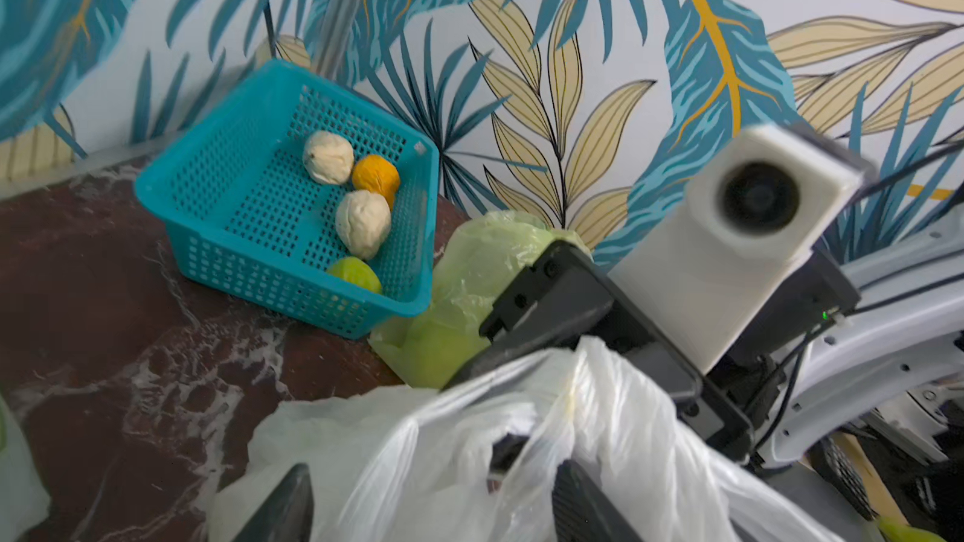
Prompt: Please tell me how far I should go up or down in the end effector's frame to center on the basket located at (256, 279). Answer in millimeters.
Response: 108 down

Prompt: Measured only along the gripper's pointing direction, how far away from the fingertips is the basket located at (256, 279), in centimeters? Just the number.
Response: 26.4

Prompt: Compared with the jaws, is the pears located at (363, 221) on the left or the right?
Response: left

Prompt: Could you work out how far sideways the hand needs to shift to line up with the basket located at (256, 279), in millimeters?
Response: 166 to the left

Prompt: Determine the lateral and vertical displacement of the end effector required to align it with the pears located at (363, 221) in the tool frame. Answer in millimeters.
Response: 87 to the left / 113 down

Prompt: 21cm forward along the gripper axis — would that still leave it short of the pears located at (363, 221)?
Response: Yes.

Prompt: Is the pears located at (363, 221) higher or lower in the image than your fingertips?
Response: Higher.

